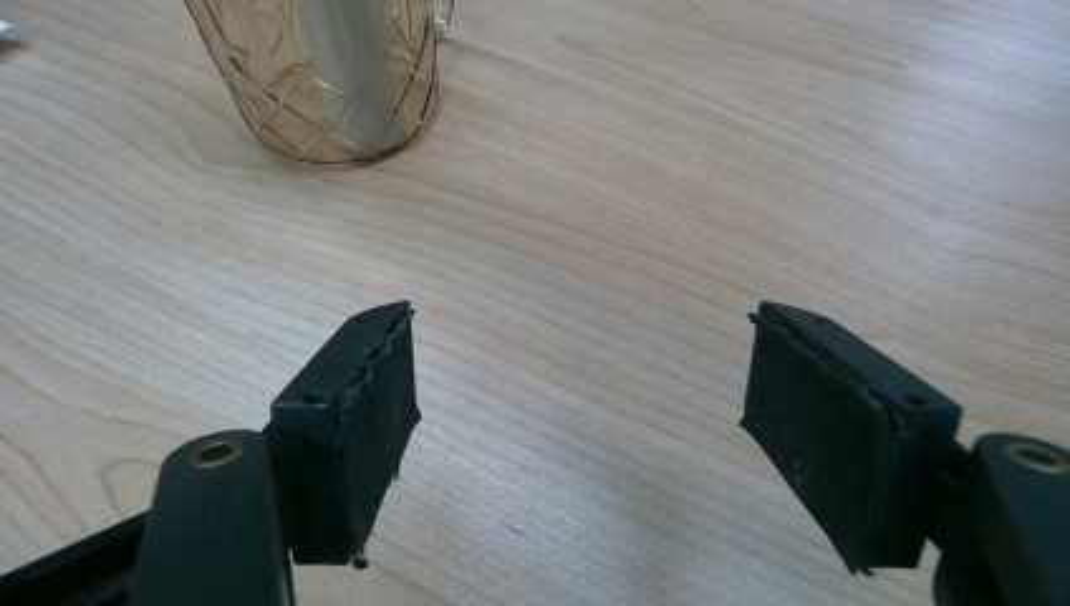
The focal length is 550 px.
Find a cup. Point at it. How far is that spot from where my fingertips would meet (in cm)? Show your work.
Where the fingertips would meet: at (577, 334), depth ≈ 11.2 cm
Cup: at (329, 77), depth ≈ 16.5 cm
Forward = object depth − fingertip depth = 16.5 − 11.2 = 5.3 cm
Right of the fingertips ≈ -7.1 cm
Down from the fingertips ≈ -7.5 cm
Straight-line distance = √(forward² + right² + down²) = √(5.3² + (-7.1)² + (-7.5)²) = 11.6 cm
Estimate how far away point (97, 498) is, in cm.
12.9
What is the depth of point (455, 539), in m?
0.127
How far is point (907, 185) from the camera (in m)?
0.198
